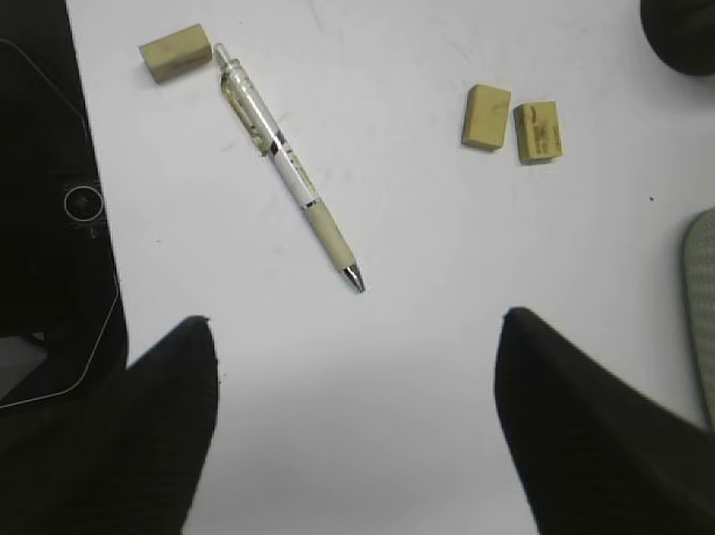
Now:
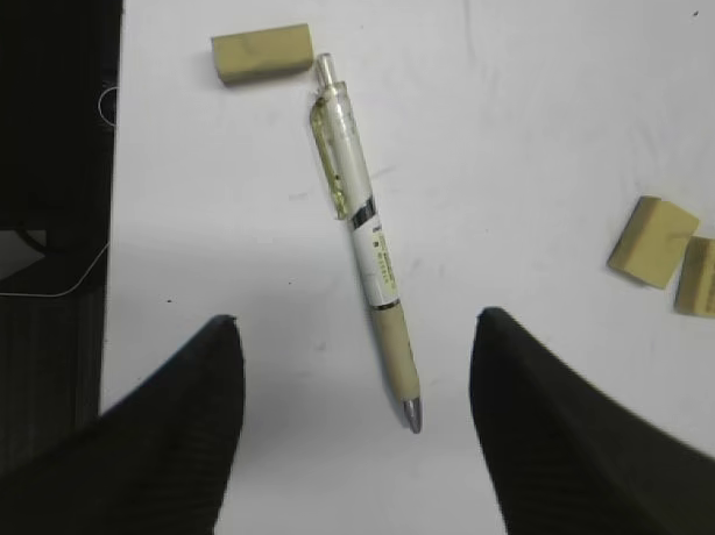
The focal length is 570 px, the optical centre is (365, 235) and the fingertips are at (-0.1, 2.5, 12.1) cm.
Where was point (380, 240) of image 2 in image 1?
[294, 159]
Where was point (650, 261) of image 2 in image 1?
[485, 128]
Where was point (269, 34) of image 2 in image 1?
[176, 35]
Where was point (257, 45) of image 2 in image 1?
[170, 44]
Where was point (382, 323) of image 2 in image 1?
[313, 216]
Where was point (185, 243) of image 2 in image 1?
[159, 196]
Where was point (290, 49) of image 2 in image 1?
[192, 42]
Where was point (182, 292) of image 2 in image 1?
[166, 232]
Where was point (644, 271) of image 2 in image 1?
[483, 136]
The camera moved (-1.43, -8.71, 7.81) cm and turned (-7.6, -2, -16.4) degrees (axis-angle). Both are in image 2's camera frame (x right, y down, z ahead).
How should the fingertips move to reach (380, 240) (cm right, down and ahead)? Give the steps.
Match in image 1: (294, 159)
Lens distortion: small
Corrected for the turn = (294, 159) rotated by (7.6, 2, 16.4) degrees = (348, 67)
Shift in y = 67 − 240 = -173 px
Pixels from centre = 67 − 235 = -168 px
Depth = (focal length × move down − pixels from centre × move ahead) ÷ shift = (570 × (-8.71) − (-168) × 7.81) ÷ (-173) = (-4964.7 − (-1312.08)) ÷ (-173) = -3652.62 ÷ (-173) = 21.1 cm
Right of the camera = (x − centre x) × depth ÷ focal length = (380 − 365) × 21.1 ÷ 570 = 0.6 cm
Down from the camera = (y − centre y) × depth ÷ focal length = (240 − 235) × 21.1 ÷ 570 = 0.2 cm
From the fingertips = (right, down, depth) − fingertips = (0.6, 0.2, 21.1) − (-0.1, 2.5, 12.1) = (0.7, -2.3, 9.0) cm
Would closing now pinch that exact spot? no
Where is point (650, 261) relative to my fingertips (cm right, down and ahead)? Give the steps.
Match in image 1: (485, 128)
Lens distortion: small
Corrected for the turn = (485, 128) rotated by (7.6, 2, 16.4) degrees = (547, 90)
Shift in y = 90 − 261 = -171 px
Pixels from centre = 90 − 235 = -145 px
Depth = (focal length × move down − pixels from centre × move ahead) ÷ shift = (570 × (-8.71) − (-145) × 7.81) ÷ (-171) = (-4964.7 − (-1132.45)) ÷ (-171) = -3832.25 ÷ (-171) = 22.4 cm
Right of the camera = (x − centre x) × depth ÷ focal length = (650 − 365) × 22.4 ÷ 570 = 11.2 cm
Down from the camera = (y − centre y) × depth ÷ focal length = (261 − 235) × 22.4 ÷ 570 = 1.0 cm
From the fingertips = (right, down, depth) − fingertips = (11.2, 1.0, 22.4) − (-0.1, 2.5, 12.1) = (11.3, -1.5, 10.3) cm
Would closing now pinch that exact spot? no
